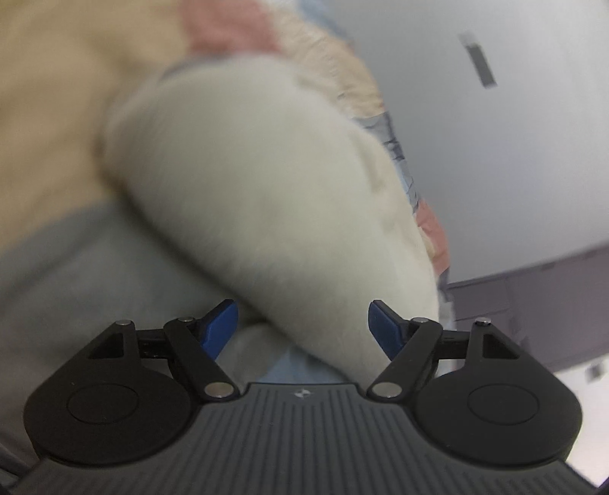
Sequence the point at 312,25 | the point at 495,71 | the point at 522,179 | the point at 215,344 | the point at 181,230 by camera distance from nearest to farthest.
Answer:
the point at 215,344
the point at 181,230
the point at 312,25
the point at 495,71
the point at 522,179

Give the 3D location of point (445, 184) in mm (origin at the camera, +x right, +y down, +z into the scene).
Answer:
(946, -367, 1740)

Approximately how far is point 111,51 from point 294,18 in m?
0.43

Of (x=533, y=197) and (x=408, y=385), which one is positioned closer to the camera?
(x=408, y=385)

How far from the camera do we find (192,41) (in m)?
0.20

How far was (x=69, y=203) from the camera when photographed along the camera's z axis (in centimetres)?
9.8

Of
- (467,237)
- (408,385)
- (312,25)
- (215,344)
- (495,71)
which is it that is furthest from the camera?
(467,237)

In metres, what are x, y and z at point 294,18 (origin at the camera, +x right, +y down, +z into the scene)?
(-0.020, -0.421, 0.423)

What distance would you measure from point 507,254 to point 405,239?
186.1 centimetres

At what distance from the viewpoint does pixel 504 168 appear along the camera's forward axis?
58.95 inches

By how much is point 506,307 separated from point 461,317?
322 mm

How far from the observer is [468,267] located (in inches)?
75.08

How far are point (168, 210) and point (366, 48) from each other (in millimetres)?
1951

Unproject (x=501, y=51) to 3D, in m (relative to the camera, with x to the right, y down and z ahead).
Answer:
(1.225, -1.172, 1.161)

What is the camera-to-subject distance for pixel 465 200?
5.634 feet

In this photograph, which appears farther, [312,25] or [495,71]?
[495,71]

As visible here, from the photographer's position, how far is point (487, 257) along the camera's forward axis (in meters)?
1.80

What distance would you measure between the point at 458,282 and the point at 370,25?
78.21 inches

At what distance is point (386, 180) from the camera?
39.1cm

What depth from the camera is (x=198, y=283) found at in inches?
6.04

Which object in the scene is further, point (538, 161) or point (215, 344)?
point (538, 161)

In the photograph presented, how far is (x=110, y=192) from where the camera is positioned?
12.2 centimetres

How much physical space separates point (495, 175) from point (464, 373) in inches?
77.73
